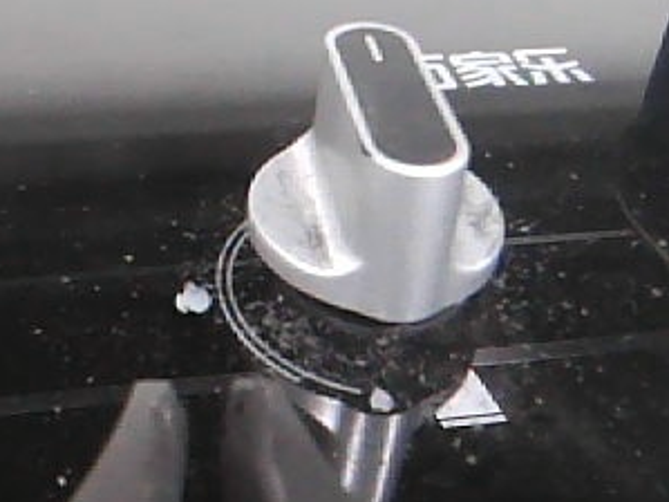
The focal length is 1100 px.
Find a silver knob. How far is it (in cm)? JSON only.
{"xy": [377, 205], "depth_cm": 16.0}
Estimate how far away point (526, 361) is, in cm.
18.0
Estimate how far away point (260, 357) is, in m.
0.171
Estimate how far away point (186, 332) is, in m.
0.183
